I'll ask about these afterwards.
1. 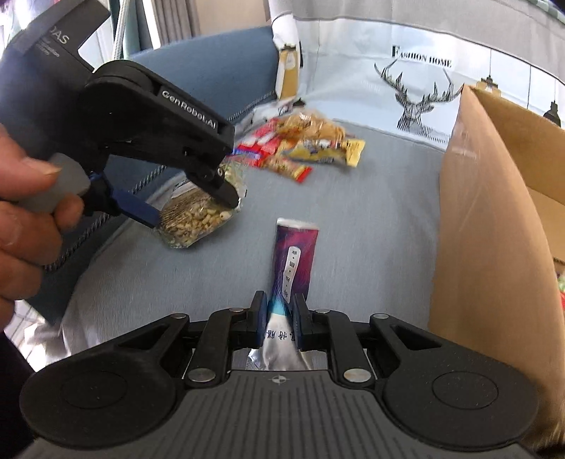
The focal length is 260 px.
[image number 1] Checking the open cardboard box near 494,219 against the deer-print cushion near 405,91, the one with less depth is the open cardboard box.
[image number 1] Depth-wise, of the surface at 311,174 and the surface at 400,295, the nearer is the surface at 400,295.
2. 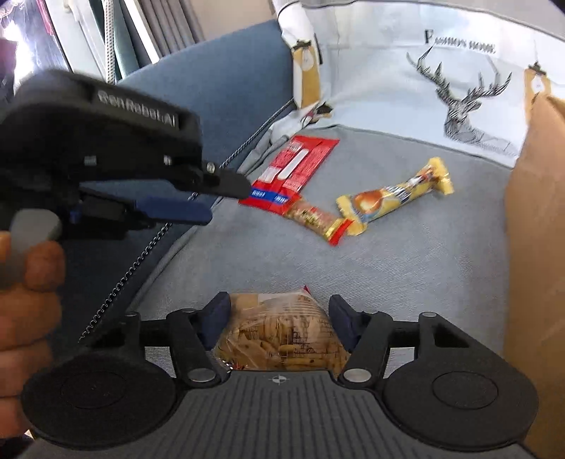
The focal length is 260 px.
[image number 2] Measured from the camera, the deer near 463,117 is 31 cm away.
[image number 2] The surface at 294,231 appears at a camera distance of 25 cm.
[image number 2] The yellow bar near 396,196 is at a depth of 22 cm.
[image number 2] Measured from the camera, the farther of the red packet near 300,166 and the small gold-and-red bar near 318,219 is the red packet.
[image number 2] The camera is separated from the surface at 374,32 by 34 cm.
